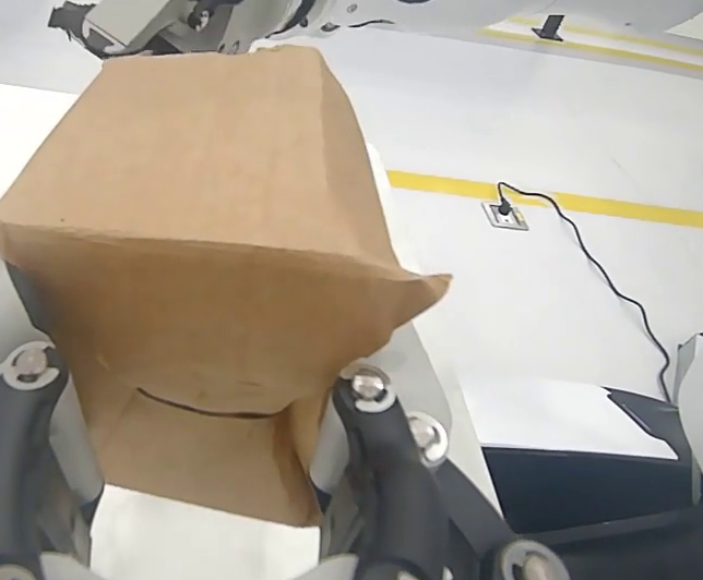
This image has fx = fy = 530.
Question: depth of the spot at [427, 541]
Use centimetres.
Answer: It's about 7.4 cm away.

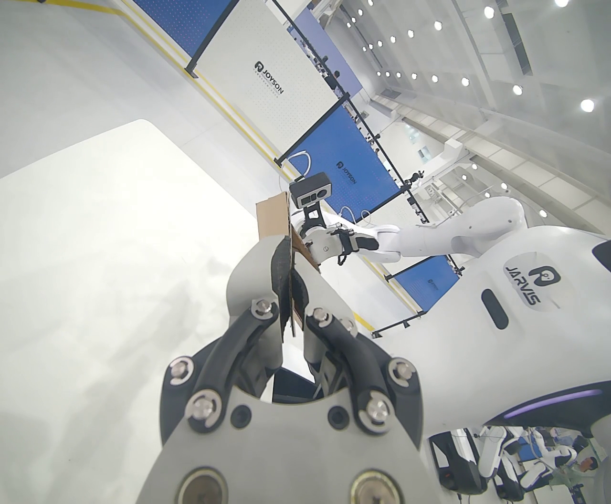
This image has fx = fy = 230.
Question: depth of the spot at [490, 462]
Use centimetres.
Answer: It's about 186.6 cm away.

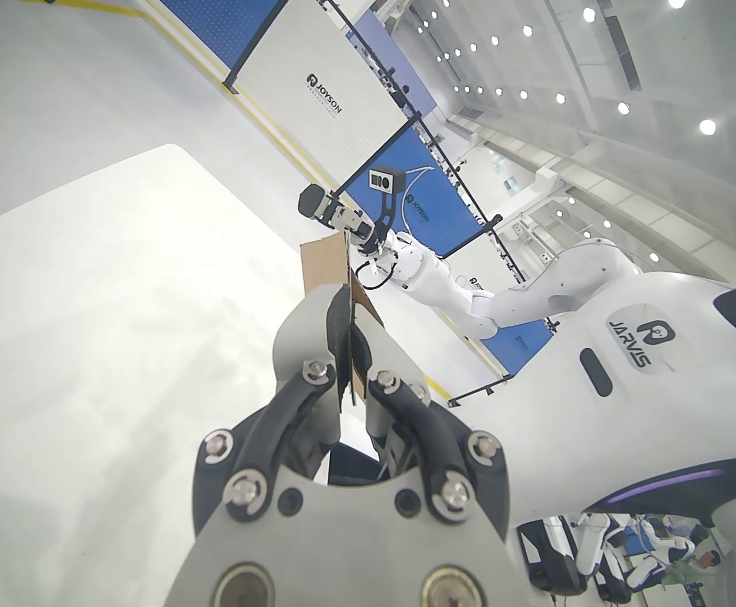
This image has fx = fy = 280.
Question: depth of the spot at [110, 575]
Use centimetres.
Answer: It's about 22.5 cm away.

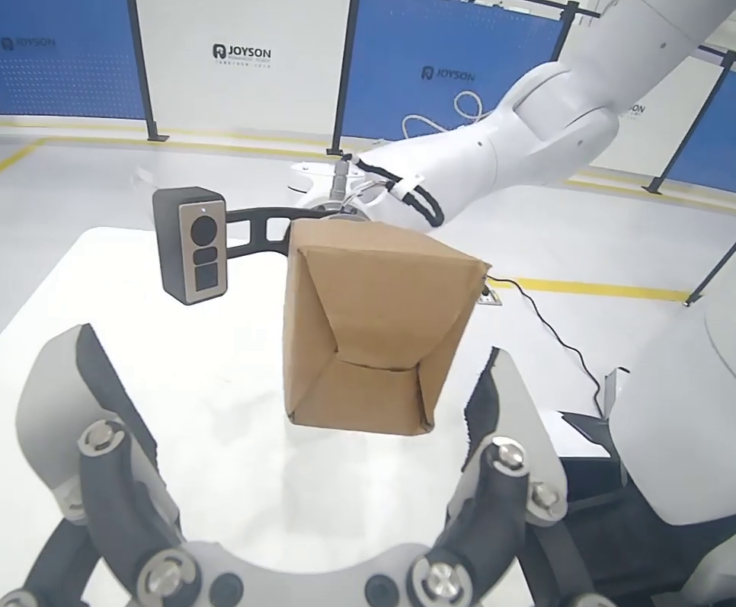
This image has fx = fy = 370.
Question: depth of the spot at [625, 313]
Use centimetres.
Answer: It's about 195.8 cm away.

